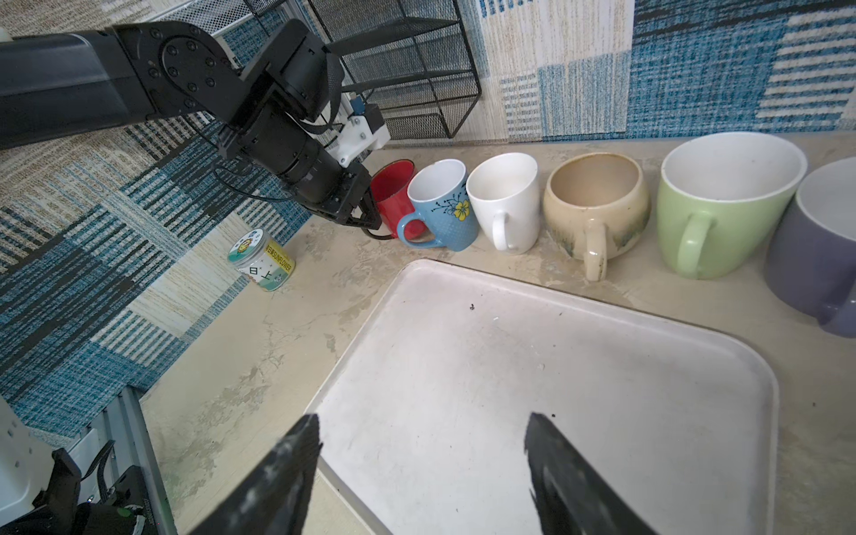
**Question:** What's the image-vertical offset of the green mug at (x=732, y=175) from the gripper's line in the wrist camera? Round it.
**Answer:** Up: 4 centimeters.

**Question:** Which one is the hand closer to, the blue mug at (x=444, y=175) or the white tray at (x=471, y=350)?
**Answer:** The white tray.

**Question:** Euclidean distance, fingertips → the yellow flower at (x=462, y=210)? Round it.
**Answer:** 32 centimeters.

**Question:** Tell me how much farther the gripper must advance to line up with the green mug at (x=732, y=175). Round it.
**Answer:** 21 centimeters.

